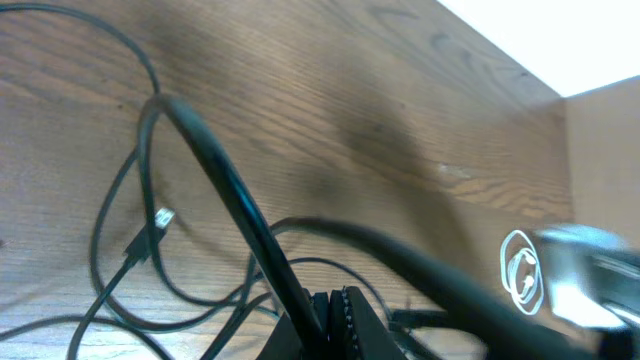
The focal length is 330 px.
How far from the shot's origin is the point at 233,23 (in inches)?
13.48

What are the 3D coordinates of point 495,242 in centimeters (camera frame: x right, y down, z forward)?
(31.7, 11.3, 59.3)

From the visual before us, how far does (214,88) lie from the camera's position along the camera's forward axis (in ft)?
1.058

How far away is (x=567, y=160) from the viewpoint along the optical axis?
0.841m

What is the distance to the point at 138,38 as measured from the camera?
28.7 centimetres

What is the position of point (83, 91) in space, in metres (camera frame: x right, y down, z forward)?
(-0.194, -0.072, 0.259)

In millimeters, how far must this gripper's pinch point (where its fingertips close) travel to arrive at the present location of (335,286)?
298

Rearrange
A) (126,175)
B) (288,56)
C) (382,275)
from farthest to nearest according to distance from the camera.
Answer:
(382,275) → (288,56) → (126,175)

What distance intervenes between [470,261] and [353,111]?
327 mm

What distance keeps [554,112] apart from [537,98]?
0.099 meters

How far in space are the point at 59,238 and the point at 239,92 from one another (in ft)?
0.656

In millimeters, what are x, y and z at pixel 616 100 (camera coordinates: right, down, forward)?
(702, -192, 767)

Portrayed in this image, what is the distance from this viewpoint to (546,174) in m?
0.758

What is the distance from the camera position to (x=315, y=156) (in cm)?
38.4

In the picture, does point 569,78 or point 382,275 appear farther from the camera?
point 569,78

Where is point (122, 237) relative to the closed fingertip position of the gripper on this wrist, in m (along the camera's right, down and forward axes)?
(-0.164, 0.013, 0.169)

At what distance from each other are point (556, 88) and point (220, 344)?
0.957 metres

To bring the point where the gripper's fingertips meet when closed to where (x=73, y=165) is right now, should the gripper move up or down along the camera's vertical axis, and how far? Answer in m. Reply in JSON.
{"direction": "up", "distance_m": 0.046}

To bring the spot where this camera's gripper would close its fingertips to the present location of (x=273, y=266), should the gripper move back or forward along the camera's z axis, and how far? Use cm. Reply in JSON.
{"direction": "back", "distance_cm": 2.4}

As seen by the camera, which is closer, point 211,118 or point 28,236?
point 28,236

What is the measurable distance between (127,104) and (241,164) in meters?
0.112

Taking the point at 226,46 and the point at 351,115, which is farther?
the point at 351,115

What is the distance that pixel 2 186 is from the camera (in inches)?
8.91

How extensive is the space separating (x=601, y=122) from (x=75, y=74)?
102.9 centimetres

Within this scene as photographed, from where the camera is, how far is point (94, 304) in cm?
24.8

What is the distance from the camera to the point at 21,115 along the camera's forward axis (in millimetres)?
236

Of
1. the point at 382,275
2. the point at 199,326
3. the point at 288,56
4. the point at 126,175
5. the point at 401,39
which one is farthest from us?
the point at 401,39
